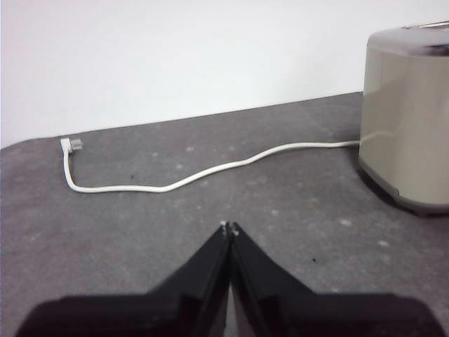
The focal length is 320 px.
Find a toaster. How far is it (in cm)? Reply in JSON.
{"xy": [404, 128], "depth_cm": 31.5}
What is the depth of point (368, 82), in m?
0.365
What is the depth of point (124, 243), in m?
0.373
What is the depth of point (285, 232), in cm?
35.4
